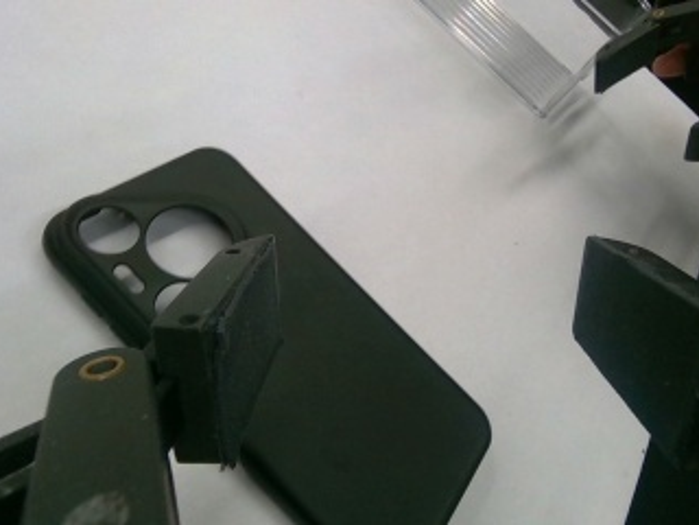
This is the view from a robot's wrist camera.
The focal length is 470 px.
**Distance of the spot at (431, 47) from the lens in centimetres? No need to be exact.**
Approximately 32 centimeters.

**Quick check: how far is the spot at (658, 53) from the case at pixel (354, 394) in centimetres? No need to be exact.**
Approximately 26 centimeters.

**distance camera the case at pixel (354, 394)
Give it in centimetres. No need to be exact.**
Approximately 17 centimeters.

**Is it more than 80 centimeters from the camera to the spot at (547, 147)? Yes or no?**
No.

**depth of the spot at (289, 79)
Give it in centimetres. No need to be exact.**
Approximately 25 centimeters.

